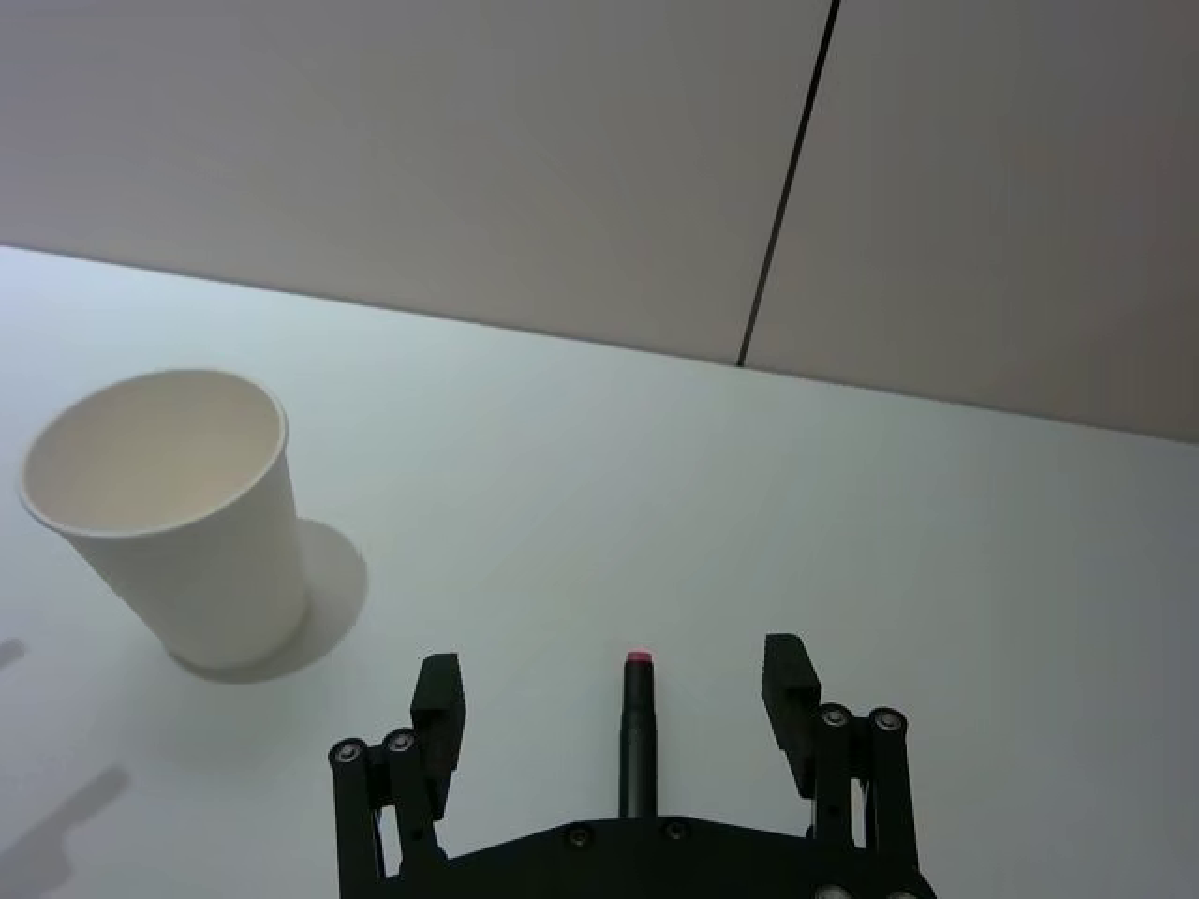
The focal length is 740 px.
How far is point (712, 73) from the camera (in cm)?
38.2
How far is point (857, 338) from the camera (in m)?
0.48
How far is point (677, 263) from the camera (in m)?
0.46
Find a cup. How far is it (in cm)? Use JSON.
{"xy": [160, 478], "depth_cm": 31.1}
